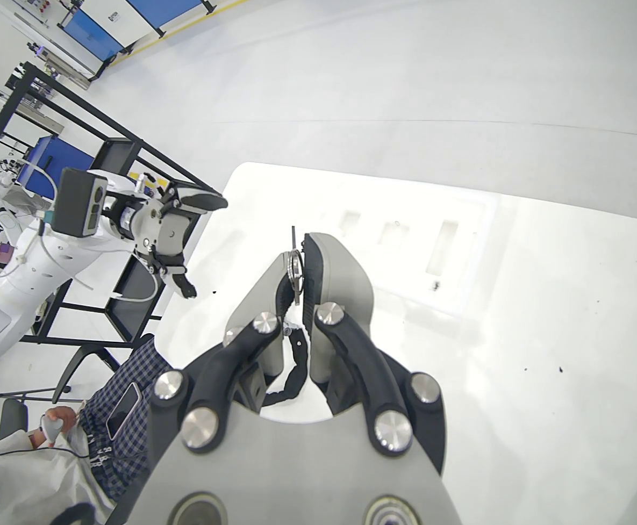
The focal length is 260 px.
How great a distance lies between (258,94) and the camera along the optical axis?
1.86 meters

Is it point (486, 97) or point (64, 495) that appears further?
point (486, 97)

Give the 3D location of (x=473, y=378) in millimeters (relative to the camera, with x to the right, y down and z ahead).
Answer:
(230, 172, 384)

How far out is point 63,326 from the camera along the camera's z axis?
230.6 cm

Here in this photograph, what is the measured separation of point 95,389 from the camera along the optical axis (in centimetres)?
174.1

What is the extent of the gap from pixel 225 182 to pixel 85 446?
150.2 centimetres

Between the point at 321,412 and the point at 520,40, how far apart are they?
1.77 meters

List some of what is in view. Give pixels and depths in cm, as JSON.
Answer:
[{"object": "small metal key", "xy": [295, 272], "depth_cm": 11.4}]

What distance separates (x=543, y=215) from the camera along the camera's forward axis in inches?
15.56

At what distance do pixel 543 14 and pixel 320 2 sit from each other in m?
1.65

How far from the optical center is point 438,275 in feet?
1.36

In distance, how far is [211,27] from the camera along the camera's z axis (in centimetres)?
270.6

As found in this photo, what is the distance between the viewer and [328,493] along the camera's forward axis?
0.05 m

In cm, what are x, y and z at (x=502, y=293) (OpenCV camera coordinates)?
(28.4, 4.7, 39.6)

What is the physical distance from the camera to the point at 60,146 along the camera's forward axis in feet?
4.92

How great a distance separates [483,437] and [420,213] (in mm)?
351

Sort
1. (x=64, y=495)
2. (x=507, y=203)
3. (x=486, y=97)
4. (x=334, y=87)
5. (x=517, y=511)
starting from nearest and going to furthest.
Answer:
(x=517, y=511) → (x=507, y=203) → (x=64, y=495) → (x=486, y=97) → (x=334, y=87)

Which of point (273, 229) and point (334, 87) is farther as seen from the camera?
point (334, 87)
